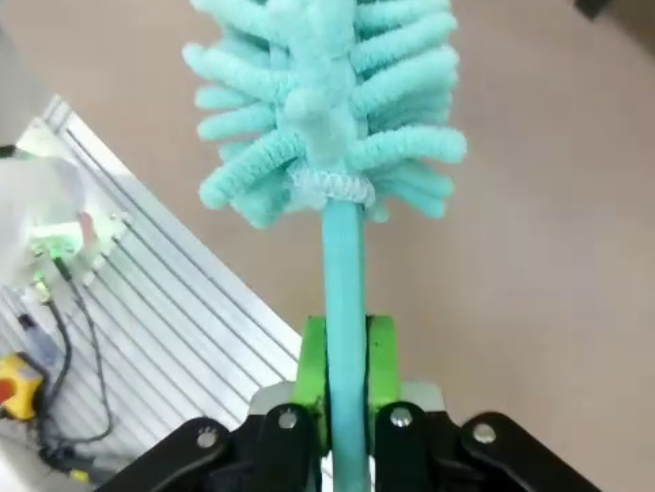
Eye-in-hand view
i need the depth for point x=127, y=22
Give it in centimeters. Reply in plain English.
Point x=127, y=22 is at a depth of 45.8cm.
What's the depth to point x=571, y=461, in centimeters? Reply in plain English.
The depth of point x=571, y=461 is 39.0cm.
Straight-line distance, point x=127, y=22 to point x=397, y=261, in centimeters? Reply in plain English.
The real-world distance between point x=127, y=22 and point x=397, y=261 is approximately 37.6cm.
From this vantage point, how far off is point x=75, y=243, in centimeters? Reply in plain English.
Judging by eye, point x=75, y=243 is 61.6cm from the camera.
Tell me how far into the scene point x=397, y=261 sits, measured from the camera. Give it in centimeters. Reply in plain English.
Measured from the camera, point x=397, y=261 is 41.5cm away.
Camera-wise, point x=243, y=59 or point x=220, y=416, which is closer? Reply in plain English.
Of the two, point x=243, y=59 and point x=220, y=416, the one nearest the camera is point x=243, y=59.
